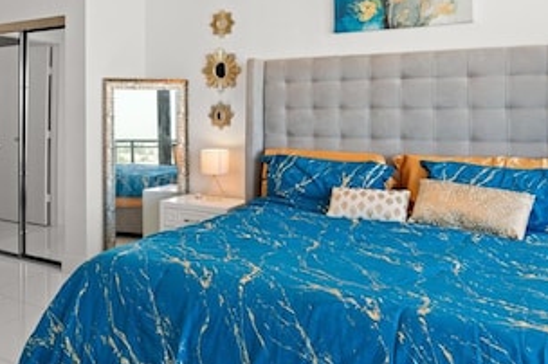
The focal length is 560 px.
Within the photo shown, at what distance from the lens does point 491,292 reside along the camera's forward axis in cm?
212

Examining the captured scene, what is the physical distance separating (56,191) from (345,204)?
2.98 metres

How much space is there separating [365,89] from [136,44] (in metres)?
2.06

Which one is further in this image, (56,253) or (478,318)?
(56,253)

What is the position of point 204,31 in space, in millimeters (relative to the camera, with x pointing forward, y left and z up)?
(4563, 590, 1272)

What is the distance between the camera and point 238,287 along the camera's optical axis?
2.07 meters

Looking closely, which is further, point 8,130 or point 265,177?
point 8,130

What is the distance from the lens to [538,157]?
143 inches

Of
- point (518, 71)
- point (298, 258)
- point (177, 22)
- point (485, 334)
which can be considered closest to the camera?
point (485, 334)

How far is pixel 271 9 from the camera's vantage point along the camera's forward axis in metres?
4.32

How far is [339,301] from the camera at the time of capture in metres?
1.95

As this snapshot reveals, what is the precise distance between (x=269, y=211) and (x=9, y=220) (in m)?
3.45

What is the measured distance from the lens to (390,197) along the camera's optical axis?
3405mm

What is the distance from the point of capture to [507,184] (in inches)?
131

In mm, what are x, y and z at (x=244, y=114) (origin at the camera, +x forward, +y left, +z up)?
(4521, 255, 559)

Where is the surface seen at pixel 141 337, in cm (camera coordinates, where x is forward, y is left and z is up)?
(214, 51, -58)

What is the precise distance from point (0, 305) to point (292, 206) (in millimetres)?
2095

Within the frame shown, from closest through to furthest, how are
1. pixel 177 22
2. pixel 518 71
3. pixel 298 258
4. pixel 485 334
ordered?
pixel 485 334
pixel 298 258
pixel 518 71
pixel 177 22

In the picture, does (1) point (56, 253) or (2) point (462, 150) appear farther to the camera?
(1) point (56, 253)

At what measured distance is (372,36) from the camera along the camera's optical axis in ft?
13.2

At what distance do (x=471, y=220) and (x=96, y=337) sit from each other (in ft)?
6.47

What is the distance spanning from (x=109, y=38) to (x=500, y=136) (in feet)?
9.79

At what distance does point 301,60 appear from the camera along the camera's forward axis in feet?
13.7
